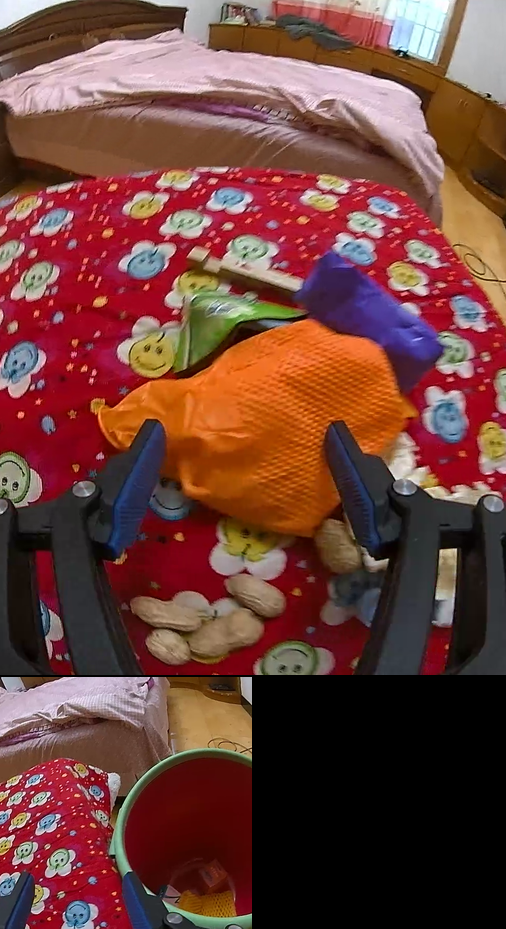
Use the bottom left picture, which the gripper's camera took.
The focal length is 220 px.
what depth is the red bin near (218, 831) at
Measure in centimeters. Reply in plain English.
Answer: The camera is separated from the red bin near (218, 831) by 37.0 centimeters.
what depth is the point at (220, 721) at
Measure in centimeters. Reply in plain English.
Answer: The camera is separated from the point at (220, 721) by 170.9 centimeters.
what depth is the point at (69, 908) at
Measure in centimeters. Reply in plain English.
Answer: The camera is separated from the point at (69, 908) by 18.6 centimeters.
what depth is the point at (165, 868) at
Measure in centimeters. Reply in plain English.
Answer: The camera is separated from the point at (165, 868) by 39.1 centimeters.
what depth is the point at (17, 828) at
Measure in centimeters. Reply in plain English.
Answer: The camera is separated from the point at (17, 828) by 28.8 centimeters.
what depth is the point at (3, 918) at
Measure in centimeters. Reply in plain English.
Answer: The camera is separated from the point at (3, 918) by 6.4 centimeters.
